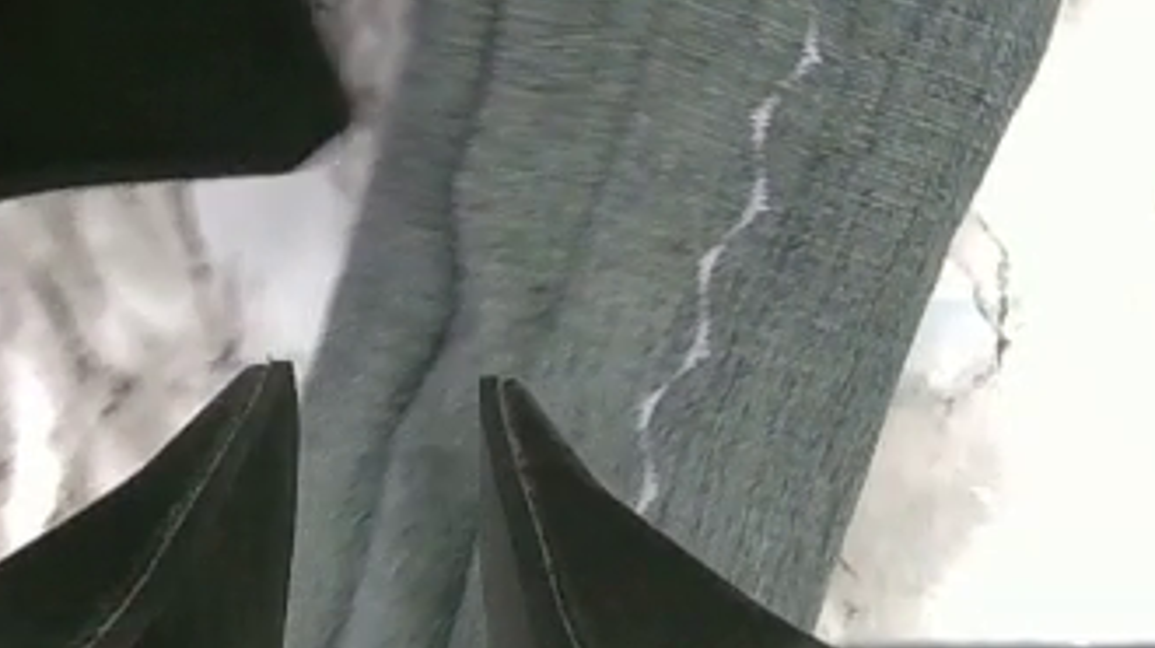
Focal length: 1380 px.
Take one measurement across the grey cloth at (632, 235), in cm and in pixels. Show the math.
True size ≈ 8.4 cm
Edge pixels: (378, 169), (920, 311)
Apparent size = √((920 - 378)² + (311 - 169)²) = 560 px
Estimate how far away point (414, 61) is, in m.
0.217
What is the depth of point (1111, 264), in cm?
20.9
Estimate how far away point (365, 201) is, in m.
0.222
